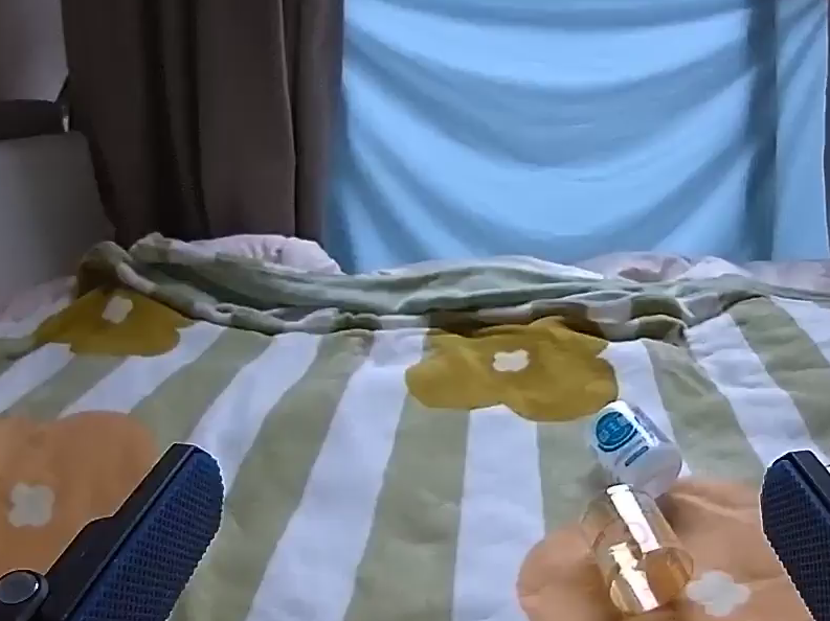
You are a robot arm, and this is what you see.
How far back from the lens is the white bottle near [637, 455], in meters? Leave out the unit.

0.501

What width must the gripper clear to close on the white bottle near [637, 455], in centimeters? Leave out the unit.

5.7

